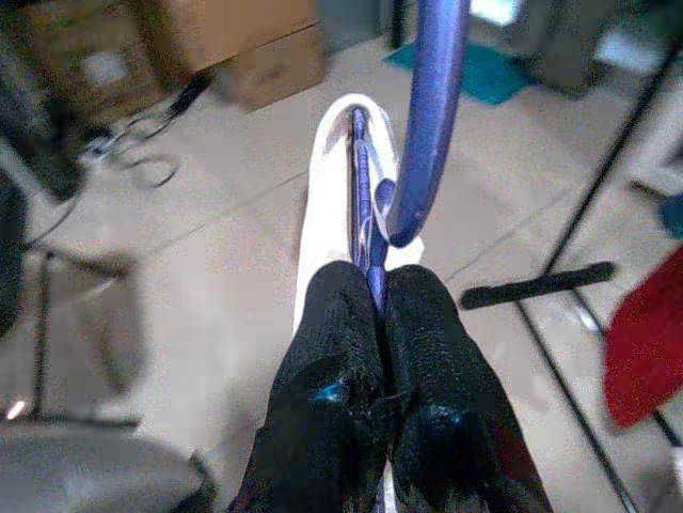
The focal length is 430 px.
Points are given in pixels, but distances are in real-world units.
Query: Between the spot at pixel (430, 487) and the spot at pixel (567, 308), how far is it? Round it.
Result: 107 centimetres
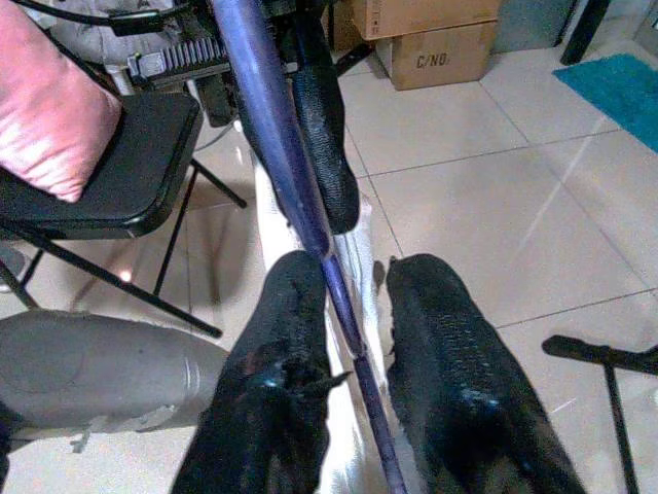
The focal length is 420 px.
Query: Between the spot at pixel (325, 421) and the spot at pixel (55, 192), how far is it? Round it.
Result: 87 centimetres
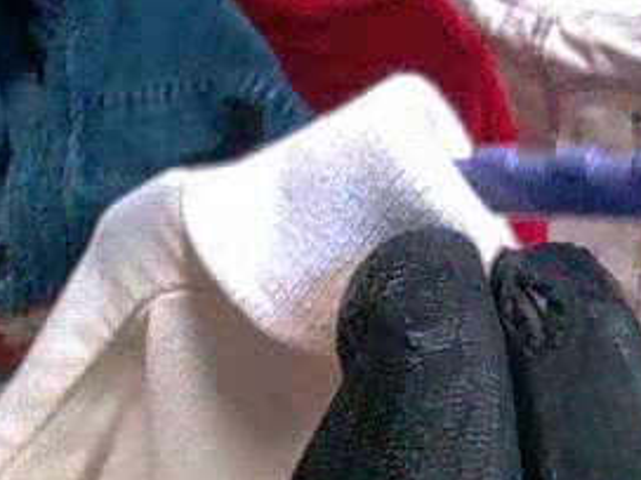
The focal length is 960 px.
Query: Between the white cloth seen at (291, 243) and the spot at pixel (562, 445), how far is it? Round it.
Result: 5 centimetres
